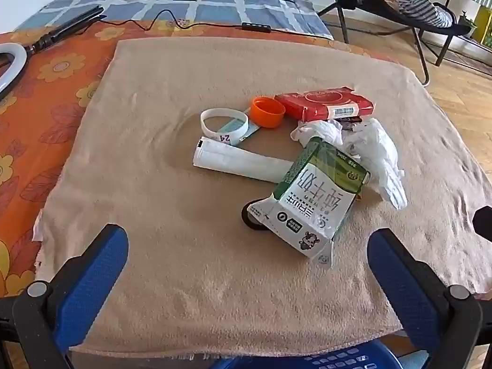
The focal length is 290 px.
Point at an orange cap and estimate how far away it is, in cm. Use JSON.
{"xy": [266, 112], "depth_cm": 36.9}
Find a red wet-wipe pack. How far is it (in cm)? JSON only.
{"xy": [325, 103], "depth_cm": 38.9}
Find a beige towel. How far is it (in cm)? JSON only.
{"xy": [197, 272], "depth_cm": 24.6}
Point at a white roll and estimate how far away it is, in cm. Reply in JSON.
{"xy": [233, 159], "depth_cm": 32.6}
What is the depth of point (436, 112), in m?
0.519
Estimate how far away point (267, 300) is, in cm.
23.6
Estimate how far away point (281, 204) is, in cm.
26.5
